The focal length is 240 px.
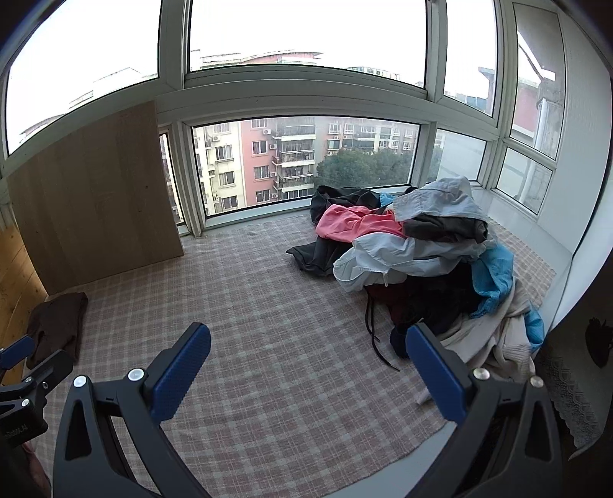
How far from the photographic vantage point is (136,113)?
1.142 feet

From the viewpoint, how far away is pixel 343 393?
31.5 centimetres

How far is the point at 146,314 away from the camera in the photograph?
0.407m

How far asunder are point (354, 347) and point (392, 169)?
29.84 inches

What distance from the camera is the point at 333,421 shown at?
278mm

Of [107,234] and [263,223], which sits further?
[263,223]

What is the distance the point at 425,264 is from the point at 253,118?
1.849 ft

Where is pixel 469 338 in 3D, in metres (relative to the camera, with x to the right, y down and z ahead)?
(0.293, 0.153, 0.331)

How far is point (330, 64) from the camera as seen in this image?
1.786 feet

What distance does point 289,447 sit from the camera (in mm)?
244

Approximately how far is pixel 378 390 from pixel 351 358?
0.244ft

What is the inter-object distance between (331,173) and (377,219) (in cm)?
35.7

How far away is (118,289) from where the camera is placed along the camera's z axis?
1.482ft

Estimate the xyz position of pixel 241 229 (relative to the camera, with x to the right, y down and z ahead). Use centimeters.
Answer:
(-19.4, -7.4, 67.0)

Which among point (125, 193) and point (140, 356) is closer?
point (140, 356)

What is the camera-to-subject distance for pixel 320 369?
1.145 feet

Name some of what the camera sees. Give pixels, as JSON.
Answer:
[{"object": "white wall", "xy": [574, 215]}]
